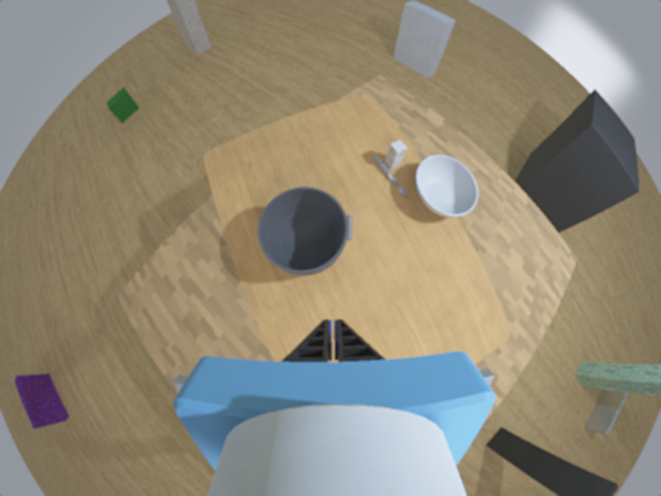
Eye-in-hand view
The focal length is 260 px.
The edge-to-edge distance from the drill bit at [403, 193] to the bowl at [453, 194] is 0.8 inches.
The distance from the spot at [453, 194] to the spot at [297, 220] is 12.7 inches.
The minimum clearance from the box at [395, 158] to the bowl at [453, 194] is 1.5 inches.
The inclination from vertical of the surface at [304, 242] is 90°.
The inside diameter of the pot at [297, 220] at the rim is 5.0 inches.
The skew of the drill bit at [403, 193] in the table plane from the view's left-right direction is 57°.
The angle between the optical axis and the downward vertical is 15°.
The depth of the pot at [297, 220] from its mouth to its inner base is 3.5 inches.
